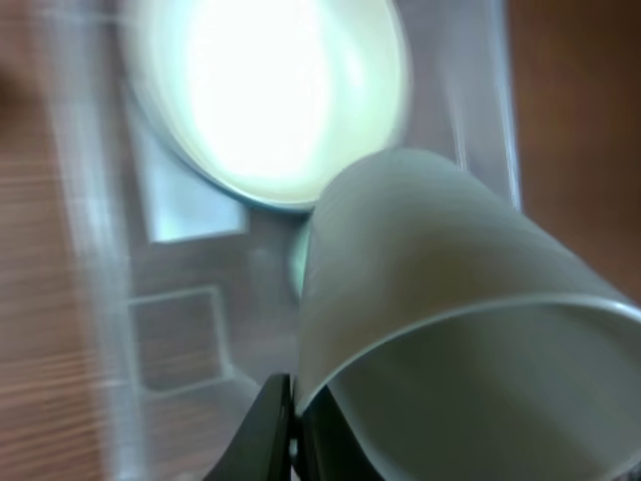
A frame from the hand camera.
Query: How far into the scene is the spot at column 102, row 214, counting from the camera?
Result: 30.6 cm
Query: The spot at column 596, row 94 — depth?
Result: 56.6 cm
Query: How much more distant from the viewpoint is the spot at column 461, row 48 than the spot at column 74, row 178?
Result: 16.8 cm
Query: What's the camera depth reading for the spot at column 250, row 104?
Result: 33.3 cm
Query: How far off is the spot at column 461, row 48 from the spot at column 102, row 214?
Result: 39.3 cm
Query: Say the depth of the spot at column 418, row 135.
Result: 43.7 cm
